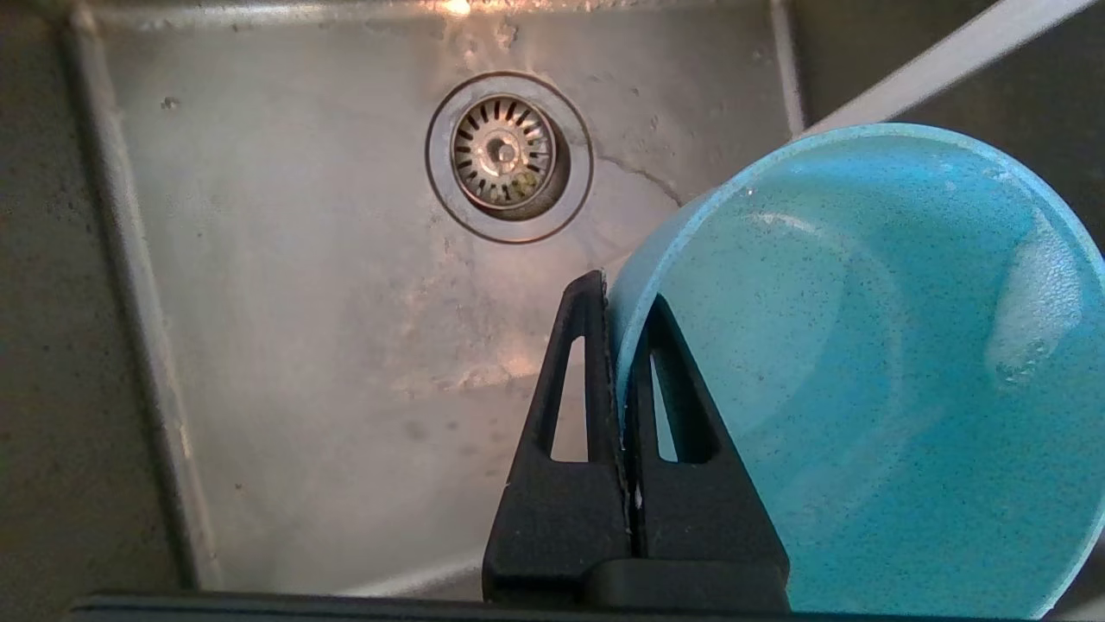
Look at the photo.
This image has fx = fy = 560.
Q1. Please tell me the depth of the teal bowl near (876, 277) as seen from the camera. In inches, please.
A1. 7.1 inches

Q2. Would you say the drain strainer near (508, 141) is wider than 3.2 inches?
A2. yes

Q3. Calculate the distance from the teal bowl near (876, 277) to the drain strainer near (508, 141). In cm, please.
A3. 27.5 centimeters

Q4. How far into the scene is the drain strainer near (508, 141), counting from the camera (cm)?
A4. 39.0 centimeters

